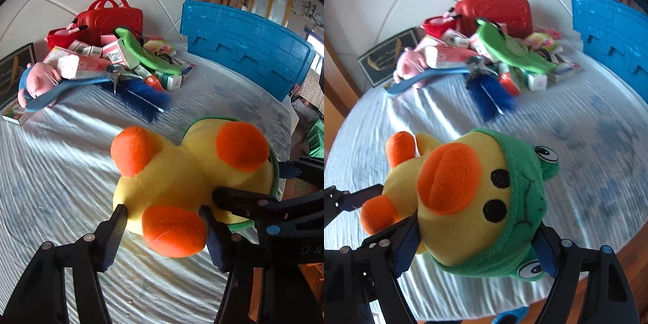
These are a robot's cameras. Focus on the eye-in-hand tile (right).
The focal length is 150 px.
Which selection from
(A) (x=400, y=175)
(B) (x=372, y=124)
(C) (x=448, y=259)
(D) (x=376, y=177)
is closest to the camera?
(C) (x=448, y=259)

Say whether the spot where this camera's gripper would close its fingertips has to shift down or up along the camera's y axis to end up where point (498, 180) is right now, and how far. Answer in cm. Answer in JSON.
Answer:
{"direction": "up", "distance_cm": 3.3}

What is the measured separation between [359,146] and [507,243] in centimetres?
39.4

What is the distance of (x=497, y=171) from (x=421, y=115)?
26.9cm

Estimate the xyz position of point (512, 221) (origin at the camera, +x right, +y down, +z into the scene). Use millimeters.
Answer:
(15, 32, 79)

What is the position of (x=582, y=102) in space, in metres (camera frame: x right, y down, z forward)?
(0.204, -0.126, 0.259)

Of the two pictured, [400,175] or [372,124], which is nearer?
[400,175]

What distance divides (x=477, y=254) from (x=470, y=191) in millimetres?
37

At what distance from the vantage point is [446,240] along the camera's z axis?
7.9 cm

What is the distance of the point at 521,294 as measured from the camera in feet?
0.394

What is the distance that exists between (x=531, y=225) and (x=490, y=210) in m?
0.027

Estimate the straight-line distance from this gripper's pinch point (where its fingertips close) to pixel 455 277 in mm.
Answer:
95

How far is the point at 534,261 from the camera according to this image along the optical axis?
91mm

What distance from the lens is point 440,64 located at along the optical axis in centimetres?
28.1

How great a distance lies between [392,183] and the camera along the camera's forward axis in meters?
0.119

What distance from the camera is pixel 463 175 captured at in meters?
0.079

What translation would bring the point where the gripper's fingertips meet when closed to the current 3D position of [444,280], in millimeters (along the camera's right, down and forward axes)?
(-40, 96, 10)

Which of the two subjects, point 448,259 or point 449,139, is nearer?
point 448,259

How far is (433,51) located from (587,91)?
36.3 centimetres

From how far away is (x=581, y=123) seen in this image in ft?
0.758

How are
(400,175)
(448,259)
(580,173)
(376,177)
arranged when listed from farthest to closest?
(376,177) > (580,173) > (400,175) > (448,259)

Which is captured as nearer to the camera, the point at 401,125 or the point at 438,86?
the point at 401,125

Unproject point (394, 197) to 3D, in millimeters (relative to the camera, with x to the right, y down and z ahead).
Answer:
(-80, 30, 114)

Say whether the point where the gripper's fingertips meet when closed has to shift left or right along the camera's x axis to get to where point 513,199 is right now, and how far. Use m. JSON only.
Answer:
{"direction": "right", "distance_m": 0.023}

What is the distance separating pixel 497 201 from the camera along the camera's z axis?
0.081 metres

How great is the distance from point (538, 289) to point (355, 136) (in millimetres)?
518

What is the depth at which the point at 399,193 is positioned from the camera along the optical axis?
114mm
